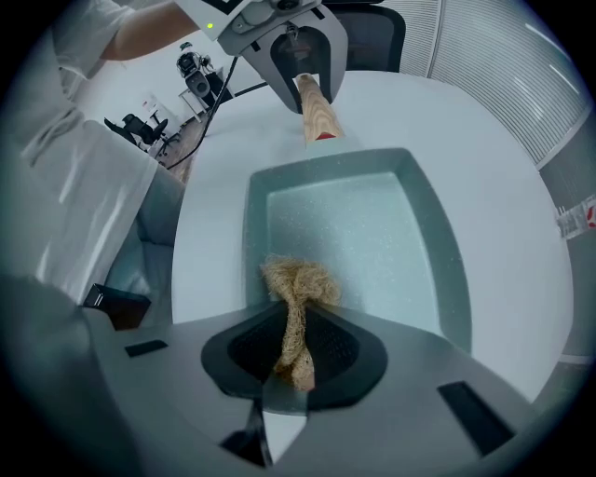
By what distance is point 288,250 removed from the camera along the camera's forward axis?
0.420 ft

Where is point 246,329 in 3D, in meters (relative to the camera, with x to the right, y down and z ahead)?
(-0.027, 0.047, 0.062)

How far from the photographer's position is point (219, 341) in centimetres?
5.1

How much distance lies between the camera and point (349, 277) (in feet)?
0.363

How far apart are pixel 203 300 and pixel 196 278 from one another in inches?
1.15

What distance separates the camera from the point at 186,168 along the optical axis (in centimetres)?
152.4

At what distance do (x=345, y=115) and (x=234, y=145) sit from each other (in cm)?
18.9

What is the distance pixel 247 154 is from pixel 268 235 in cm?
14.3

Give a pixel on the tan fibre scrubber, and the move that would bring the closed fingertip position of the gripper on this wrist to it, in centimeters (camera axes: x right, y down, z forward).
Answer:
(295,306), offset (0.4, -0.1, -0.7)

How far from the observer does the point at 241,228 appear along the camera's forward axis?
0.490 ft

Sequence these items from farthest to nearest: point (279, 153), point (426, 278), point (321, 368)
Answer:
point (279, 153)
point (426, 278)
point (321, 368)

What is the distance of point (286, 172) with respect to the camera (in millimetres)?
127

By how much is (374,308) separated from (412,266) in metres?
0.048

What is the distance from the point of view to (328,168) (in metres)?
0.125

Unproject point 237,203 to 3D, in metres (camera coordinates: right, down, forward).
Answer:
(-0.076, -0.041, 0.162)

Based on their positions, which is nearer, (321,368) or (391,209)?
(321,368)

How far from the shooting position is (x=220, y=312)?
0.407 ft
